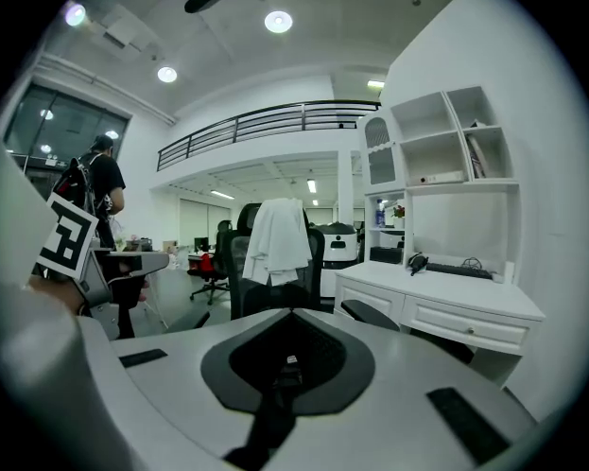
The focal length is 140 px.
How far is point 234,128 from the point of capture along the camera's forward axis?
2.569 m

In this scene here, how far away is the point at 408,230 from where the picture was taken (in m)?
0.769

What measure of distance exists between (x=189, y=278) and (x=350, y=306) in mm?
3139

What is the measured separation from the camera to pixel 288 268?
0.610 metres

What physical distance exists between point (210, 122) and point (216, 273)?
11.935 feet

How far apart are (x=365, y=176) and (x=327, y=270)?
98.5 cm

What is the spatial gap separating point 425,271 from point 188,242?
5.512 m

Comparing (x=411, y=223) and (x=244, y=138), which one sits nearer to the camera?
(x=411, y=223)

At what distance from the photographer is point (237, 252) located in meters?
0.677

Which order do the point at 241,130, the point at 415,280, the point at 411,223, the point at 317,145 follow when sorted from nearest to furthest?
the point at 415,280
the point at 411,223
the point at 317,145
the point at 241,130

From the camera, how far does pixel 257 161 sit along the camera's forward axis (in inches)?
100.61

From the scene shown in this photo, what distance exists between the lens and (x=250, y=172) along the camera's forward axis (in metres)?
3.299

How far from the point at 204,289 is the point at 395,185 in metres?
2.457

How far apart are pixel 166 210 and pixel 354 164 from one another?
5.188 m

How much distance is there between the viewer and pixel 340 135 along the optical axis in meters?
2.170

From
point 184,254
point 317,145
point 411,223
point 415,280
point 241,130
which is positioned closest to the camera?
point 415,280

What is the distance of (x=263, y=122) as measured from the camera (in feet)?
8.226

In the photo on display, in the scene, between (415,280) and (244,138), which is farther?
(244,138)

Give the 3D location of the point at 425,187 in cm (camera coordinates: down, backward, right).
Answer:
(-28.8, -64.1, 78.0)

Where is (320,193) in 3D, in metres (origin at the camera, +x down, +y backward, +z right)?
(-1.269, -4.142, 0.765)

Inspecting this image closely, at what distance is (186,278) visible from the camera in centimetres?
243.1

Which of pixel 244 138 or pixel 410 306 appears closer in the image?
pixel 410 306

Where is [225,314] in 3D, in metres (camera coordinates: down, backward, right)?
(0.883, -1.383, -0.777)
